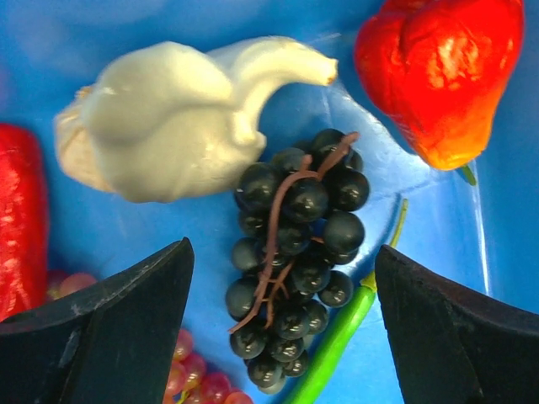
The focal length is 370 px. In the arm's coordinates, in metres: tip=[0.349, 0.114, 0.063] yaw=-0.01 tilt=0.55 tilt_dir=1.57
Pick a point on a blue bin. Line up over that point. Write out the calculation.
Blue bin: at (537, 237)
Spot straight below the gripper: (281, 250)
Offset right in the image ≈ 0.111 m
Offset up in the image ≈ 0.001 m
Image right, in the arm's axes = (cos(yaw), sin(yaw)) = (cos(-0.01), sin(-0.01)) = (1.000, -0.010)
Image up, in the arm's axes = (-sin(yaw), cos(yaw)) = (0.010, 1.000)
Move = offset right · image right + offset up · image up = 0.111 · (1.000, -0.010) + 0.001 · (0.010, 1.000) = (0.111, 0.000) m
New position = tip + move = (0.349, 0.114) + (0.111, 0.000) = (0.460, 0.114) m
Length of the move = √(0.111² + 0.000²) = 0.111 m
Lined up already (within 0.02 m)? 0.111 ≥ 0.02, so no
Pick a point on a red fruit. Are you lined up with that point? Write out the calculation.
Red fruit: at (438, 46)
Spot straight below the gripper: (281, 250)
Offset right in the image ≈ 0.051 m
Offset up in the image ≈ 0.077 m
Image right, in the arm's axes = (cos(yaw), sin(yaw)) = (cos(-0.01), sin(-0.01)) = (1.000, -0.010)
Image up, in the arm's axes = (-sin(yaw), cos(yaw)) = (0.010, 1.000)
Move = offset right · image right + offset up · image up = 0.051 · (1.000, -0.010) + 0.077 · (0.010, 1.000) = (0.052, 0.076) m
New position = tip + move = (0.349, 0.114) + (0.052, 0.076) = (0.401, 0.190) m
Length of the move = √(0.052² + 0.076²) = 0.092 m
Lined up (within 0.02 m)? 0.092 ≥ 0.02, so no
